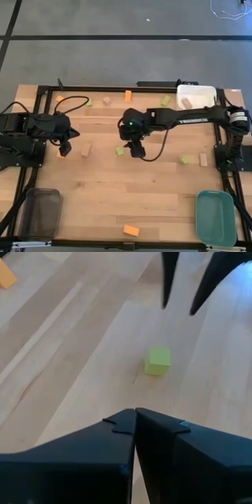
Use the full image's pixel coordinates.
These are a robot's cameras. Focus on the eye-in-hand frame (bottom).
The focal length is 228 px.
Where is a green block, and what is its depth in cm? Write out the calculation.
Position in the image: (157, 361)
Endpoints: (157, 347), (157, 375)
Size in pixels = 375 - 347 = 28 px
Real size ~ 4.3 cm
Depth = focal length * real size / size in pixels = 228 * 4.3 / 28 = 35.0 cm
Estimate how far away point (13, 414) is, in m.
0.293
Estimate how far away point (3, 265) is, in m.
0.379
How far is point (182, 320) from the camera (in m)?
0.403
